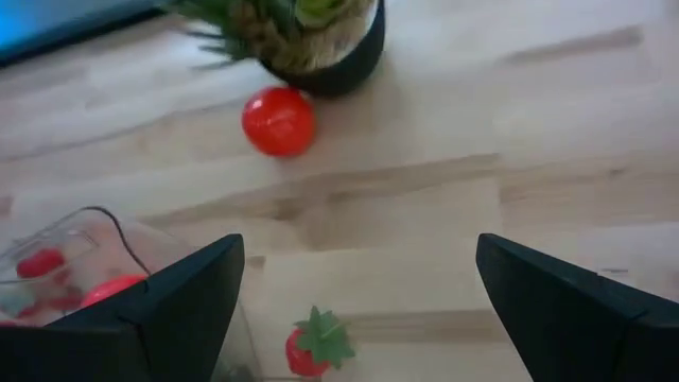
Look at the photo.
does the red round fruit seen at [36, 265] fall within 28 centimeters of gripper tips

no

